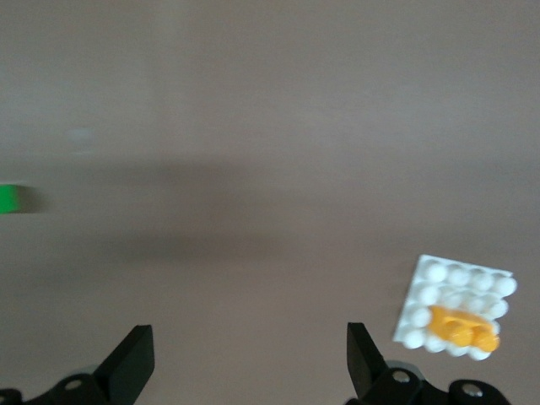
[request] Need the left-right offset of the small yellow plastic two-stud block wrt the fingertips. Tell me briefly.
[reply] 0.235 meters to the right to line up with the small yellow plastic two-stud block.
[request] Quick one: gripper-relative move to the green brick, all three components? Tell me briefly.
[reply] The green brick is 0.300 meters to the left, 0.060 meters up and 0.221 meters forward.
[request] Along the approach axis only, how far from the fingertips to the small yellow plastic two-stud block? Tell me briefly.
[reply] 0.214 meters in the pointing direction.
